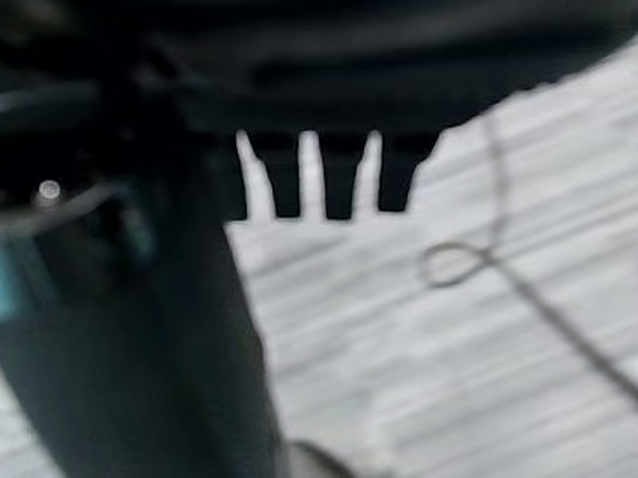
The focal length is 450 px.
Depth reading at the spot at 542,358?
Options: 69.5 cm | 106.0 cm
69.5 cm
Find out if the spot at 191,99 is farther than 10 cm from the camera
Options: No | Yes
No
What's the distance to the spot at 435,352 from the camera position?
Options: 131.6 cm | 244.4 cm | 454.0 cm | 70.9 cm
70.9 cm
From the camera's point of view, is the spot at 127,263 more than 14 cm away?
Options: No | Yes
No
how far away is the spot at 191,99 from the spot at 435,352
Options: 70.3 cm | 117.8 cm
70.3 cm
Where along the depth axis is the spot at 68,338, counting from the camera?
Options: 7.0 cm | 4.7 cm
7.0 cm
